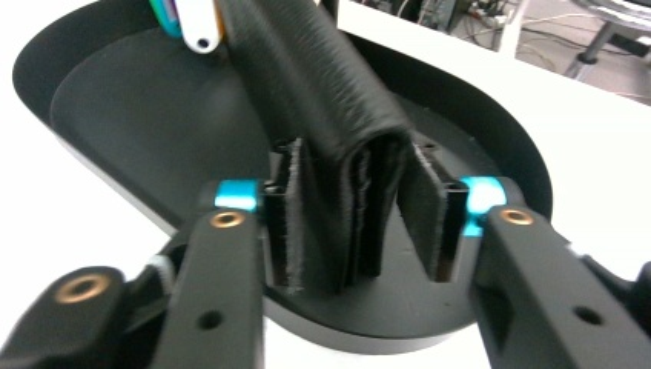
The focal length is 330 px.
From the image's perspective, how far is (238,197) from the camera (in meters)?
0.084

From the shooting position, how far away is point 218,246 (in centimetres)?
6.3

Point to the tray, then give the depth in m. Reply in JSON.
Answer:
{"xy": [154, 116], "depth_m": 0.201}

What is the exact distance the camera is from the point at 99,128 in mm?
192

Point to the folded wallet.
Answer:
(307, 76)

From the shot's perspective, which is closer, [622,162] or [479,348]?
[479,348]

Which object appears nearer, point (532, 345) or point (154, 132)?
point (532, 345)

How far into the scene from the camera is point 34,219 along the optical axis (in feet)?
0.512

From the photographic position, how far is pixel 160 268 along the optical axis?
2.54 inches

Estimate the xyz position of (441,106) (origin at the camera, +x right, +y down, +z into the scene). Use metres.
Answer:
(0.069, -0.046, 0.197)

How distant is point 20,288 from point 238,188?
122mm

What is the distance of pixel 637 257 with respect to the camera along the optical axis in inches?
6.09

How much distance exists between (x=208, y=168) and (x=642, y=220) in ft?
0.735

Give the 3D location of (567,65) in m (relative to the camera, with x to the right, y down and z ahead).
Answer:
(1.003, -0.494, 1.362)

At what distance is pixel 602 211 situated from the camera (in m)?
0.170

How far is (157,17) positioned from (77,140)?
12.3cm

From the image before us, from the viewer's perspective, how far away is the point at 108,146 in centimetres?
18.5

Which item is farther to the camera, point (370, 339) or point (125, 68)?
point (125, 68)

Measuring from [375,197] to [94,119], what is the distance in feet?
0.615
